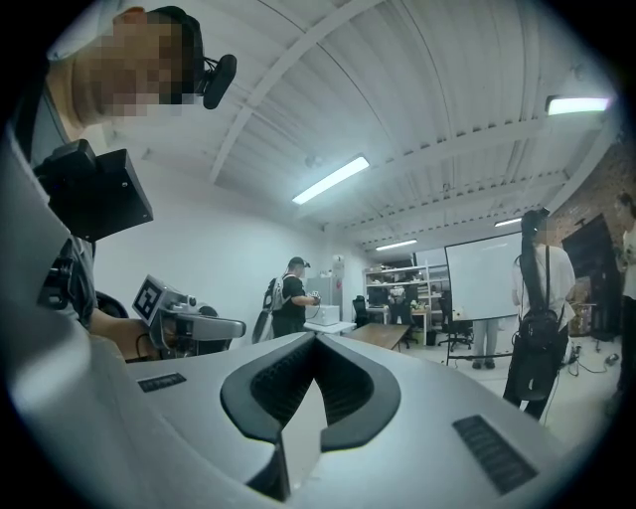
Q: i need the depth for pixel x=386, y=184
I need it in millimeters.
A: 3449mm
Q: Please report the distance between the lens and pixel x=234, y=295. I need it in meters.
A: 2.974m
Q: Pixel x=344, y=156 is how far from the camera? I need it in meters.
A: 2.750m
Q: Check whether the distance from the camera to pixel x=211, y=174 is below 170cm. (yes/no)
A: no
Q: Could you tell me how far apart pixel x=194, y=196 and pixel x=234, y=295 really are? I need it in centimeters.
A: 235.3cm
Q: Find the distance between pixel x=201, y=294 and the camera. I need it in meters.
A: 2.492m
